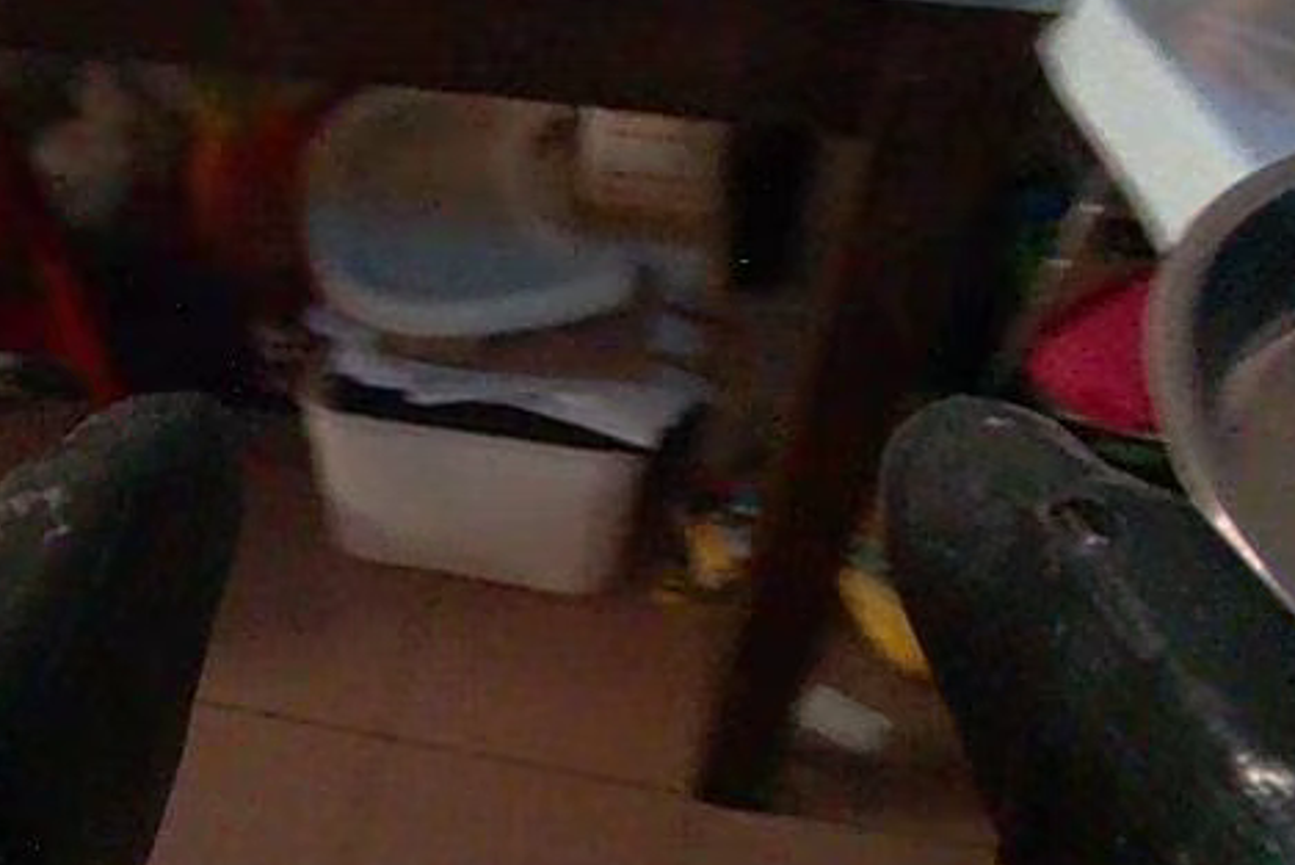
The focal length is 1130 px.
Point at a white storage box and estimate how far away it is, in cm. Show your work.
Pixel: (445, 501)
Edges: (315, 465), (628, 531)
Size in pixels = √((628 − 315)² + (531 − 465)²) = 320 px
Physical size ≈ 28.5 cm
Depth = focal length × physical size ÷ size in pixels = 1130 × 28.5 ÷ 320 = 100.6 cm
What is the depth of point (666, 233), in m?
1.029
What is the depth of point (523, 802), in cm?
90.7
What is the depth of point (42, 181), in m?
0.952
